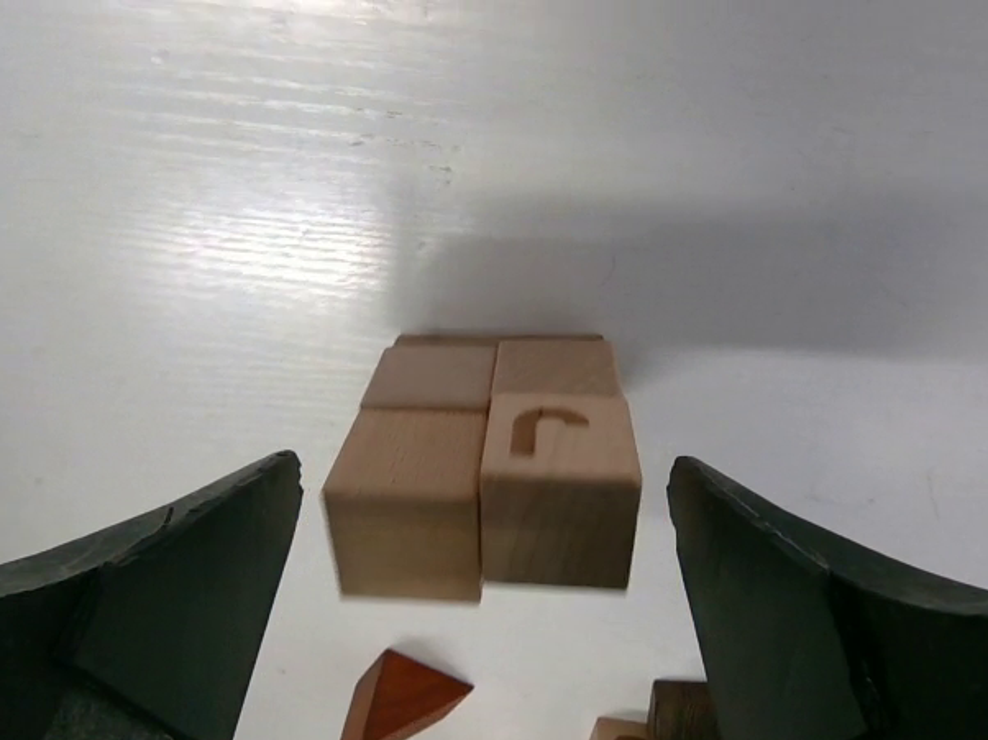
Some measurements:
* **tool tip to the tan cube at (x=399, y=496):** 3.1 cm.
